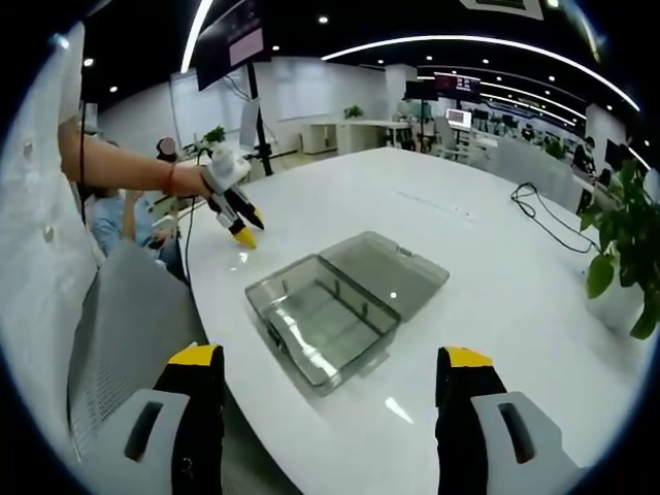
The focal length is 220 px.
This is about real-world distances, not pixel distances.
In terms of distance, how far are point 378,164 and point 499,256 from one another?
0.66m

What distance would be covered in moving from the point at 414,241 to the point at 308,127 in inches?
187.14

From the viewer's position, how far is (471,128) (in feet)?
6.59

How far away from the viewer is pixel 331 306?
28.8 centimetres

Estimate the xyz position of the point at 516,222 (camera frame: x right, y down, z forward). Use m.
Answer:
(0.505, -0.082, 0.431)

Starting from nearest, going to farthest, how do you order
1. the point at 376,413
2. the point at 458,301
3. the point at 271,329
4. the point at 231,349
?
the point at 376,413 → the point at 271,329 → the point at 231,349 → the point at 458,301

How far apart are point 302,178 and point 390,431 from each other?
766 millimetres

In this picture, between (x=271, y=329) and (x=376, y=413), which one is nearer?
(x=376, y=413)

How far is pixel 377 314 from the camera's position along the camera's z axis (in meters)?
0.24

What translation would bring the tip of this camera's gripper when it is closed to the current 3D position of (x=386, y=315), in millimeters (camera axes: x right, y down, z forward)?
(58, 9, 107)

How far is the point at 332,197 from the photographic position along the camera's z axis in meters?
0.59

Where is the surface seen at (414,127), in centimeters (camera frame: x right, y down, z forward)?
(156.0, -234.1, 339.5)

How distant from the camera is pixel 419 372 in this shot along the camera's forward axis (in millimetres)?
199

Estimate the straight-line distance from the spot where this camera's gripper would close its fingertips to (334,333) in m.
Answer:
0.13

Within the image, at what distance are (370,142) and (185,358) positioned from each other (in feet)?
14.71

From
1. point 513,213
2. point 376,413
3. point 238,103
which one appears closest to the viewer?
point 376,413

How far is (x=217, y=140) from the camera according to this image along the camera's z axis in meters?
2.58

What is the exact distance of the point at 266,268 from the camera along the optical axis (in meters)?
0.37

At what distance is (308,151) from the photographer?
180.47 inches

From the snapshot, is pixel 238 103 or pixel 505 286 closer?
pixel 505 286

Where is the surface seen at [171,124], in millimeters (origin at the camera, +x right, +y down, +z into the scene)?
(-3384, -2723, 3105)

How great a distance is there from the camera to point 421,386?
18.6 cm

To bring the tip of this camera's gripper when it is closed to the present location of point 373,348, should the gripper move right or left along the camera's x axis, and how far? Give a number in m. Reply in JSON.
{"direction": "right", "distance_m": 0.038}

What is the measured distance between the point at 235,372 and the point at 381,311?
0.616 feet

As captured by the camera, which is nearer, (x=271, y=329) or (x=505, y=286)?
(x=271, y=329)

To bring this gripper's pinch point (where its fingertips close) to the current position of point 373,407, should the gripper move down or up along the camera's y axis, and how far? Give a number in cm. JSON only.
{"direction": "down", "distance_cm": 9.4}

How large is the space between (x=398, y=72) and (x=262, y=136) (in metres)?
5.59
